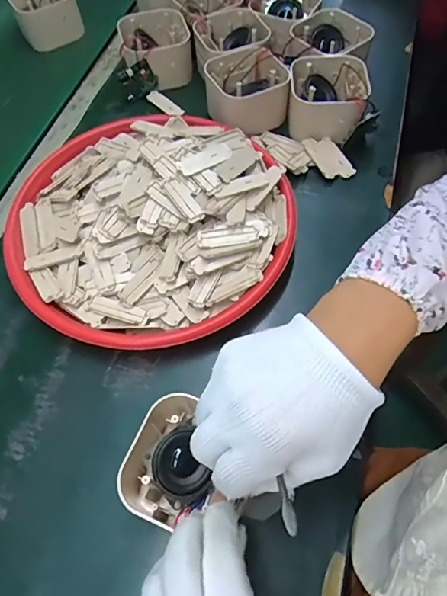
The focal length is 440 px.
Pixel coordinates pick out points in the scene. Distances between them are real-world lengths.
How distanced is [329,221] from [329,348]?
11.02 inches

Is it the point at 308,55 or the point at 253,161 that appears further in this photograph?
the point at 308,55

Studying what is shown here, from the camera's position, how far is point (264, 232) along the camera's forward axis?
435mm

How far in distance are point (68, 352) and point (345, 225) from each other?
0.32m

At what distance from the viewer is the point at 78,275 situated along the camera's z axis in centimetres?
43.2

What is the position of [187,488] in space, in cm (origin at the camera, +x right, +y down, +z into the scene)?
(-2.7, 14.0, 32.6)

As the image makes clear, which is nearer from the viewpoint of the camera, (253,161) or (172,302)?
(172,302)

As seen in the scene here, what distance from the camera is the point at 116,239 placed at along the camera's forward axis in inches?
17.18

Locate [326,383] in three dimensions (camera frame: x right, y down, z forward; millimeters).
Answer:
(55, 46, 235)

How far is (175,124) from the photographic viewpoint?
0.51 metres

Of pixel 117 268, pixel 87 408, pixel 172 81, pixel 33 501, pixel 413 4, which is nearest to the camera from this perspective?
pixel 33 501

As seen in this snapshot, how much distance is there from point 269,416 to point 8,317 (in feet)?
1.04

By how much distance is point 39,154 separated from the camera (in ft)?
1.83

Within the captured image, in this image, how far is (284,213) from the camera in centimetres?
45.3

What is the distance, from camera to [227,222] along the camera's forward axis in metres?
0.43

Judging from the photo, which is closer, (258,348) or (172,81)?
(258,348)

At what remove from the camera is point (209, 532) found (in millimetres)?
268

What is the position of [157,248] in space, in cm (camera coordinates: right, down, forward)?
(-6.7, -5.1, 44.8)

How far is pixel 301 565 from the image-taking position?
33.3 cm

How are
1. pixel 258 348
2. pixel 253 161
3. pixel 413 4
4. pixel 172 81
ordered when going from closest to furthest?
pixel 258 348 < pixel 253 161 < pixel 172 81 < pixel 413 4

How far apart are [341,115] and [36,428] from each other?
45.3 cm

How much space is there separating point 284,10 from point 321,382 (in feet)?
1.95

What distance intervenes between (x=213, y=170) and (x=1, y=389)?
0.29 meters
